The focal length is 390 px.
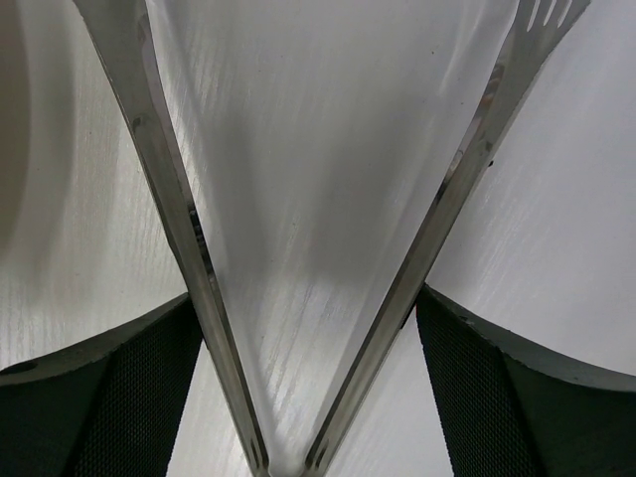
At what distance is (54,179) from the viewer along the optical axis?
0.424 ft

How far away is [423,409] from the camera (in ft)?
0.581

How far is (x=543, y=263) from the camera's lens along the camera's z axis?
0.146m

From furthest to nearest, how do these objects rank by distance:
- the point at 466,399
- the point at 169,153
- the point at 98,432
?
the point at 169,153 > the point at 466,399 > the point at 98,432

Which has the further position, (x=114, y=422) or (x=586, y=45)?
(x=586, y=45)

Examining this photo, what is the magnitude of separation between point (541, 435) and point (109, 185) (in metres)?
0.137

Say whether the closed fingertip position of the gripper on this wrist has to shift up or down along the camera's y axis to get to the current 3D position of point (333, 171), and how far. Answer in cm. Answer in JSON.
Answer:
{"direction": "up", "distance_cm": 4.4}

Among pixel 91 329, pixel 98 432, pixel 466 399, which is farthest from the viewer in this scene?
pixel 91 329

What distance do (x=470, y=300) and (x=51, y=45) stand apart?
0.165 m

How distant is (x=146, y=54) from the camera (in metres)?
0.114

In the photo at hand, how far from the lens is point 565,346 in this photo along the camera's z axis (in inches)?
6.42

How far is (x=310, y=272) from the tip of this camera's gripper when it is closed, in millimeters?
9

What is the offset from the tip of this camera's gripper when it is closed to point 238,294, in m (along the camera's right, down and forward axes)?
(-0.026, 0.000, 0.000)

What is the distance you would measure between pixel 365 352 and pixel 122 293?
0.325ft

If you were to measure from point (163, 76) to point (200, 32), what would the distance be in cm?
1.7

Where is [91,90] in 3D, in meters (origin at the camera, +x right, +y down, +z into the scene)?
(-0.069, -0.046, 0.118)

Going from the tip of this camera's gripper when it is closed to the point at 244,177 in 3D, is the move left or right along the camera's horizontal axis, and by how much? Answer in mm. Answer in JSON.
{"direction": "left", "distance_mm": 21}

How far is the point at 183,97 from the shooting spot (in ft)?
0.391

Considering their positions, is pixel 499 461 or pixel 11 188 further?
pixel 11 188

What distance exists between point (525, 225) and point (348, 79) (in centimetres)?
8.1

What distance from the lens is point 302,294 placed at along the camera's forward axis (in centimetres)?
15.0

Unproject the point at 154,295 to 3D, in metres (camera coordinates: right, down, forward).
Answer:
(-0.063, 0.021, 0.149)

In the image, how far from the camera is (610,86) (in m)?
0.120

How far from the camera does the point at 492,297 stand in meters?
0.152

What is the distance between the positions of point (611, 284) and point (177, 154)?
0.554 feet

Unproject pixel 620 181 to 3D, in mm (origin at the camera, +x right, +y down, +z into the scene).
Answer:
(105, -21, 133)

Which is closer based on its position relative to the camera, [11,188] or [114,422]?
[114,422]
